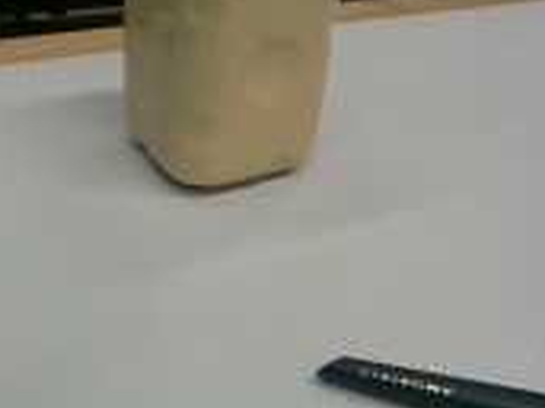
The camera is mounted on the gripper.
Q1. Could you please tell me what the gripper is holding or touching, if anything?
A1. No gripper is visible, so I can't tell.

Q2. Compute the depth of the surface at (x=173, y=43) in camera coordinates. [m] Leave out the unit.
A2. 0.301

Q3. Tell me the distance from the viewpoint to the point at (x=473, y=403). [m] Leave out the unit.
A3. 0.239

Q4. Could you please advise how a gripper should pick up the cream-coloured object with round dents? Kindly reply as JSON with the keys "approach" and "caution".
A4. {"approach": "Close the fingers evenly on two opposite sides and lift straight up.", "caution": "Use gentle force at first, as its weight and firmness aren't known."}

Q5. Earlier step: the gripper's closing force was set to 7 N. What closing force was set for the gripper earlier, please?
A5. 7 N

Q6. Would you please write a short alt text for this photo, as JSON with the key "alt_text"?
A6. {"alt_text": "A cream-coloured object with round dents stands on a pale surface, with the end of a dark green object with lettering in the lower right corner."}

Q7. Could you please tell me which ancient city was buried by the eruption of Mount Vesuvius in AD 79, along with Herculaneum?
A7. Pompeii

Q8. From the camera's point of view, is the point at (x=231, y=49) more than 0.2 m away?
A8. yes

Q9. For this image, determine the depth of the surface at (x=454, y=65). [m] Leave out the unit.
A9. 0.528

